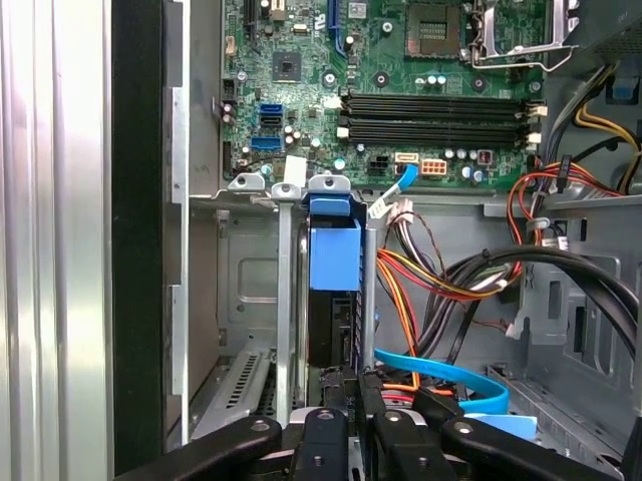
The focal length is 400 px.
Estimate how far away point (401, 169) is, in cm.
29.6
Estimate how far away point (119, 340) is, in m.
0.149
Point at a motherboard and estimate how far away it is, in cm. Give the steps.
Position in the image: (364, 89)
Opposite edges: (222, 90), (540, 97)
Apparent size = √((540 - 222)² + (97 - 90)²) = 318 px
True size ≈ 24.1 cm
Depth = focal length · true size / apparent size = 400 · 24.1 / 318 = 30.3 cm
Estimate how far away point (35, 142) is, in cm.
31.3
